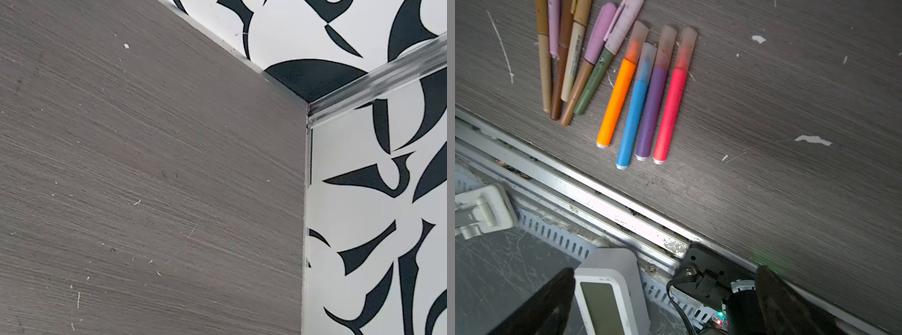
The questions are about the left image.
**Do you think the spot at (340, 89) or the spot at (100, 118) is closer to the camera?**
spot at (100, 118)

**How far back from the spot at (243, 321) is the spot at (423, 76) along the optical axis (millimeters)? Just the number.**
178

**How far away from the viewer does the spot at (444, 269) sit (millimeters)? Just the number.**
596

**distance from camera to the spot at (137, 128) (millimeters)? Just the number.**
534

**What's the z-distance of the spot at (272, 201) from the camera (millimeters)? Just the number.**
681

